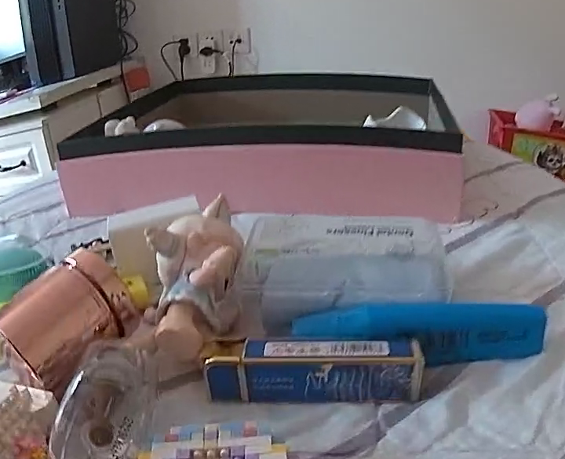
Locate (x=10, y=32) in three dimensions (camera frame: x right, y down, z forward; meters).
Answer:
(-0.937, -0.756, 1.419)

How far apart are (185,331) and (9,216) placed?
283 millimetres

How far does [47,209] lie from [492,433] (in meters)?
0.364

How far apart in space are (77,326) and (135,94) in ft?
4.757

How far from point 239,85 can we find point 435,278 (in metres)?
0.397

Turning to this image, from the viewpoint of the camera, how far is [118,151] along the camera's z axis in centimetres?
32.7

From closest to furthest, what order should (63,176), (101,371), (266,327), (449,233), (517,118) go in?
(101,371), (266,327), (449,233), (63,176), (517,118)

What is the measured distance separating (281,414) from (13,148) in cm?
125.7

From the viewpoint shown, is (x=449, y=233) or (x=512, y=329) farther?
(x=449, y=233)

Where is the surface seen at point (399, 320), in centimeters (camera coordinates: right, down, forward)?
(4.4, 3.4, 17.7)

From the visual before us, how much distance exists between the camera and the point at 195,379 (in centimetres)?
18.3

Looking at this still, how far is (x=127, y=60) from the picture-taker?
1512 mm

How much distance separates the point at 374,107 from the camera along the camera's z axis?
0.507 meters

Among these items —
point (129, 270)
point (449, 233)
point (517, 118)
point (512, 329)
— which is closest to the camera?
point (512, 329)

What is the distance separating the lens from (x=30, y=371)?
0.158 meters

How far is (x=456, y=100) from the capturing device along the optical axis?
1418 millimetres

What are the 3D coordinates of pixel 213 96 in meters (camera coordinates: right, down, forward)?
(-0.077, -0.154, 0.535)

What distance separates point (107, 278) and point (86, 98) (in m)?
1.265

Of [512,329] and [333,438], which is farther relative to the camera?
[512,329]

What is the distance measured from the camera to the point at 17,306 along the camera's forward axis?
6.76 inches

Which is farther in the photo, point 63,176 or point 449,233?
point 63,176

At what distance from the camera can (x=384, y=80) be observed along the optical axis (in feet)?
1.627

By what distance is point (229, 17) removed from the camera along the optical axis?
144.7 centimetres
